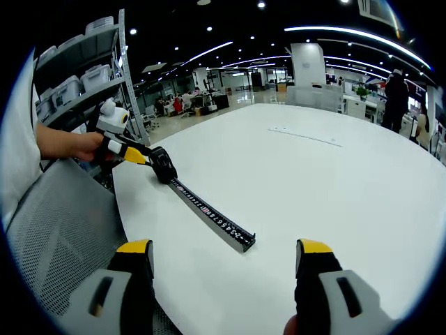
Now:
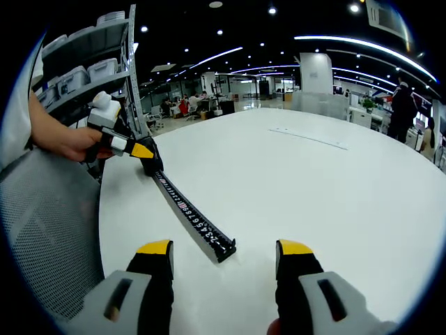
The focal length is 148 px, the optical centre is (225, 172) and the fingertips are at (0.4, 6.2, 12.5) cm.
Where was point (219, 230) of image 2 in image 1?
[240, 227]
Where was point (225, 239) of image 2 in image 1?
[247, 234]
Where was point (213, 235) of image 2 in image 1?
[237, 232]
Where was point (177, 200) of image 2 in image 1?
[199, 206]
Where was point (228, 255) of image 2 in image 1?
[250, 245]
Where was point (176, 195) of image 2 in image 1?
[197, 200]
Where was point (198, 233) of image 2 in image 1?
[224, 232]
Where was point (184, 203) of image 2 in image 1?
[206, 207]
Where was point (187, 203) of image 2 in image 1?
[209, 207]
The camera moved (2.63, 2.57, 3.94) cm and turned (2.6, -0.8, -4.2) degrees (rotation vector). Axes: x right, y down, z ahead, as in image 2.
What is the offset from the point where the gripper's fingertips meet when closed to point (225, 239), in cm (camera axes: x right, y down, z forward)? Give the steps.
Match in image 1: (247, 234)
Lens distortion: small
Without the rotation = (247, 234) rotated by (-2.6, 0.8, 4.2) degrees = (245, 244)
Shift in x = 245 - 225 = 20 px
Pixels from centre = 245 - 225 = 20 px
Depth = (focal length · move right - pixels from centre · move ahead) / shift = (148 · 2.63 - 20 · 3.94) / 20 = (389.24 - 78.8) / 20 = 310.44 / 20 = 15.5 cm
Right of the camera ≈ 0.0 cm
Down from the camera ≈ 7.6 cm
Offset = (right, down, depth) - fingertips = (0.0, 7.6, 15.5) - (0.4, 6.2, 12.5) = (-0.4, 1.4, 3.0) cm
If I closed now, would that point be between the fingertips? no
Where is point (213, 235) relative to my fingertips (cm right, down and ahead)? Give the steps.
Match in image 1: (237, 232)
Lens distortion: small
Without the rotation = (237, 232) rotated by (-2.6, 0.8, 4.2) degrees = (235, 241)
Shift in x = 235 - 213 = 22 px
Pixels from centre = 235 - 225 = 10 px
Depth = (focal length · move right - pixels from centre · move ahead) / shift = (148 · 2.63 - 10 · 3.94) / 22 = (389.24 - 39.4) / 22 = 349.84 / 22 = 15.9 cm
Right of the camera ≈ -1.4 cm
Down from the camera ≈ 7.3 cm
Offset = (right, down, depth) - fingertips = (-1.4, 7.3, 15.9) - (0.4, 6.2, 12.5) = (-1.8, 1.1, 3.4) cm
If I closed now, would that point be between the fingertips? no
